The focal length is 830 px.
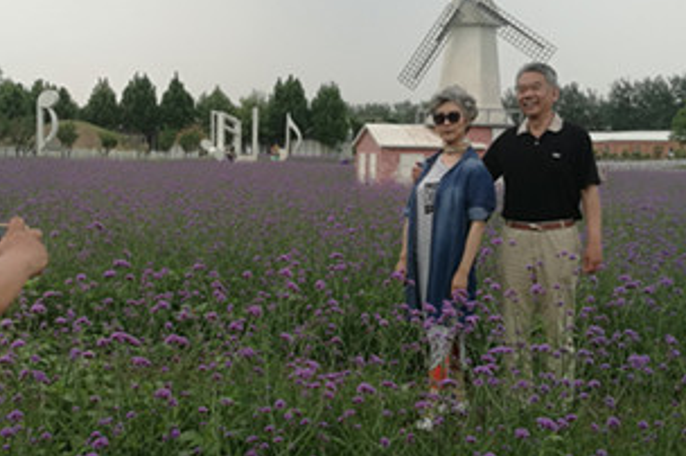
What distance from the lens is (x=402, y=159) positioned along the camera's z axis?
72.0 ft

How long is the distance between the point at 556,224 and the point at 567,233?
8 centimetres

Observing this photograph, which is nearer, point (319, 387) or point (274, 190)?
point (319, 387)

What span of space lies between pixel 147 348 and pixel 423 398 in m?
1.19

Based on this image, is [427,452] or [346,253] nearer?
[427,452]

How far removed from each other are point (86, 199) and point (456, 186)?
6.66 metres

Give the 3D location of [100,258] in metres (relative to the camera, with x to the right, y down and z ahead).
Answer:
(-2.09, 0.26, 6.96)

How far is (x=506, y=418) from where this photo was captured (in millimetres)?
2956

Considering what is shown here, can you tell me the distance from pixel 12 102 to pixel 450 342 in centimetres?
7002

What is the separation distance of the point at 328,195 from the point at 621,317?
688 centimetres

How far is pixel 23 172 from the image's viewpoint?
1400 centimetres

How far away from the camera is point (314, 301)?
590cm

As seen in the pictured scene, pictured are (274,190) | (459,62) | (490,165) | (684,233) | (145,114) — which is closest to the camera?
(490,165)

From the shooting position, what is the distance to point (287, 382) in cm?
342

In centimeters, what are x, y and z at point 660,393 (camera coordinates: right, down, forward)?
(142, 75, 384)

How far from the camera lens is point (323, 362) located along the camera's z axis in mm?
5336

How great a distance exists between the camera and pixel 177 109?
76.1m

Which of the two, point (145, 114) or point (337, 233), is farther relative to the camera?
point (145, 114)

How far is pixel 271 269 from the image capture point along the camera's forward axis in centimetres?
641

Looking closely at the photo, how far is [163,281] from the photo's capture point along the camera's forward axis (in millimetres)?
6321

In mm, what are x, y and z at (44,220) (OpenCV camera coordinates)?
(-3103, -86, 8358)

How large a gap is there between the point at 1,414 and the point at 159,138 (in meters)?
74.4

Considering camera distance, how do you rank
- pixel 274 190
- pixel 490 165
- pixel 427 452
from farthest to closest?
pixel 274 190
pixel 490 165
pixel 427 452
